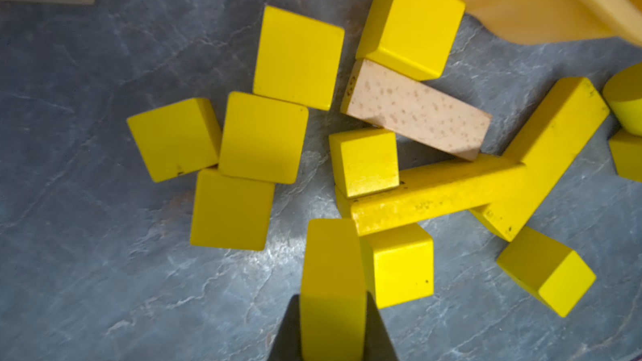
Operator: Measure the width of the small yellow block near 265,125 from the image. [centimeters] Round it.
Robot: About 3 cm.
Operator: Give the depth of the yellow bar near 572,111 relative to the camera. [centimeters] Round it.
Robot: About 15 cm.
